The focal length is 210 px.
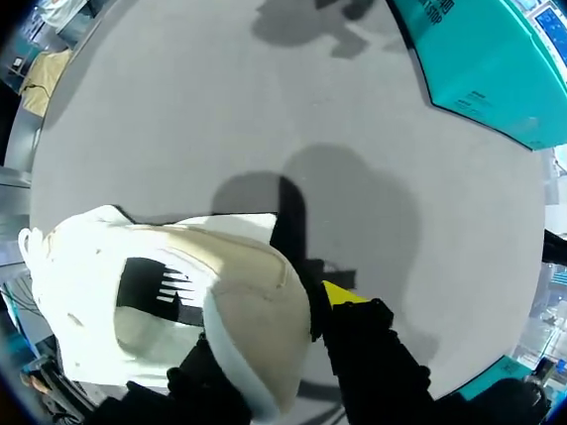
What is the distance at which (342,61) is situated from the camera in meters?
0.156

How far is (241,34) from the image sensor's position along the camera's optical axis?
0.513 ft

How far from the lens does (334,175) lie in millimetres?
156

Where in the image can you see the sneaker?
(175, 287)

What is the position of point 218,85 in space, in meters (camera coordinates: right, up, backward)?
(-0.060, 0.112, -0.156)

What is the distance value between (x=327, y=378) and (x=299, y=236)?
14.8 centimetres

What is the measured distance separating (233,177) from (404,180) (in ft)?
0.461

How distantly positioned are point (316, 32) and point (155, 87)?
0.175 m

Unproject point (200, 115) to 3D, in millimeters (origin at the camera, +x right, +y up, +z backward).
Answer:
(-72, 82, -156)

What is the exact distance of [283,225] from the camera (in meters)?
0.156

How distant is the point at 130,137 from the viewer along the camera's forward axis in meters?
0.156

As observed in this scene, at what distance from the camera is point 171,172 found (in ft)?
0.512

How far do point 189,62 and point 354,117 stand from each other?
0.170 m

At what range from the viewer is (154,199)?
15.6cm

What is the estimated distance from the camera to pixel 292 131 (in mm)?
156
